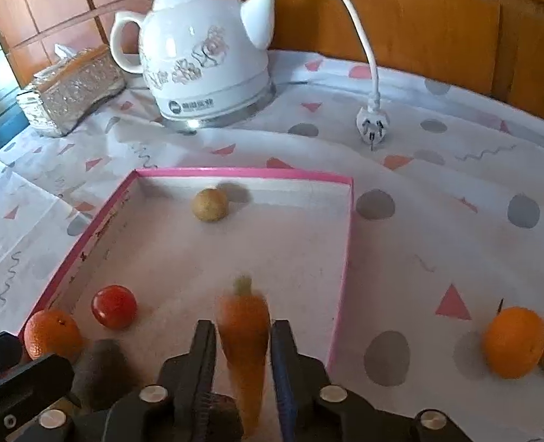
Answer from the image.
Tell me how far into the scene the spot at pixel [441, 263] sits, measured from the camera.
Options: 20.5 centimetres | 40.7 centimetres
20.5 centimetres
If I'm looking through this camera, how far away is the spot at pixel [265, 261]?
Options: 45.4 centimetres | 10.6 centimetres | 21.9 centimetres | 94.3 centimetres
21.9 centimetres
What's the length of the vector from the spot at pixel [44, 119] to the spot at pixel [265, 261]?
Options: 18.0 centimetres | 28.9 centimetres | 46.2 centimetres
46.2 centimetres
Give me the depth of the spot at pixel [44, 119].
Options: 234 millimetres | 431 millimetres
431 millimetres
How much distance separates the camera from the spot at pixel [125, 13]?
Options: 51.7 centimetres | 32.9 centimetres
32.9 centimetres
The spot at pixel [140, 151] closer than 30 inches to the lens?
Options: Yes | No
Yes
